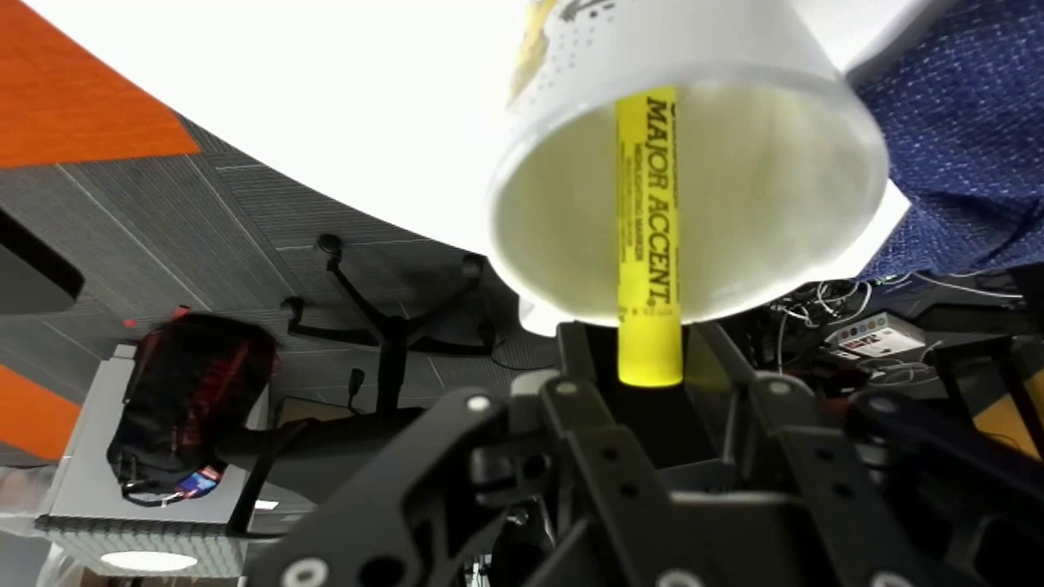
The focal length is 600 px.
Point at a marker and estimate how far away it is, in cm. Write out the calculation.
Position in the image: (648, 237)
Edges: (617, 238), (678, 237)
Apparent size = √((678 − 617)² + (238 − 237)²) = 61 px
Actual size ≈ 1.6 cm
Distance from the camera = focal length × actual size / apparent size = 600 × 1.6 / 61 = 15.7 cm
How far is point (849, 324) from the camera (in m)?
1.876
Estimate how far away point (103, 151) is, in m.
1.257
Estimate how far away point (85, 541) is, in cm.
176.7
